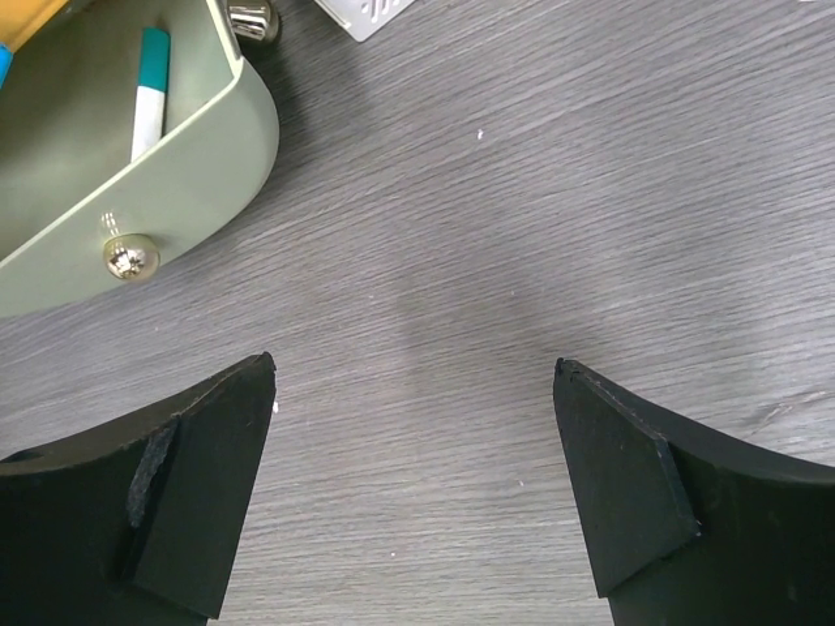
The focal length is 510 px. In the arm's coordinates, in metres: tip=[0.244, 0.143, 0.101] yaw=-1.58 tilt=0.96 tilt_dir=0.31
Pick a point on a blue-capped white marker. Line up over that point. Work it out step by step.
Blue-capped white marker: pixel (151, 90)
Where the gripper would land: (492, 356)
Error right in the picture ≈ -0.169 m
Error up in the picture ≈ 0.133 m
Picture right, in the arm's axes = (cos(yaw), sin(yaw)) = (cos(-1.58), sin(-1.58)) = (-0.009, -1.000)
Picture up, in the arm's axes = (-sin(yaw), cos(yaw)) = (1.000, -0.009)
Move = error right × picture right + error up × picture up = -0.169 × (-0.009, -1.000) + 0.133 × (1.000, -0.009) = (0.135, 0.168) m
New position = tip + move = (0.244, 0.143) + (0.135, 0.168) = (0.379, 0.311) m
Length of the move = √(0.135² + 0.168²) = 0.216 m
Lined up before the move (within 0.02 m)? 0.216 ≥ 0.02, so no
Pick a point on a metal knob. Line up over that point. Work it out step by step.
Metal knob: pixel (132, 254)
Where the gripper would land: (492, 356)
Error right in the picture ≈ -0.144 m
Error up in the picture ≈ 0.044 m
Picture right, in the arm's axes = (cos(yaw), sin(yaw)) = (cos(-1.58), sin(-1.58)) = (-0.009, -1.000)
Picture up, in the arm's axes = (-sin(yaw), cos(yaw)) = (1.000, -0.009)
Move = error right × picture right + error up × picture up = -0.144 × (-0.009, -1.000) + 0.044 × (1.000, -0.009) = (0.045, 0.144) m
New position = tip + move = (0.244, 0.143) + (0.045, 0.144) = (0.289, 0.287) m
Length of the move = √(0.045² + 0.144²) = 0.151 m
Lined up before the move (within 0.02 m)? 0.151 ≥ 0.02, so no
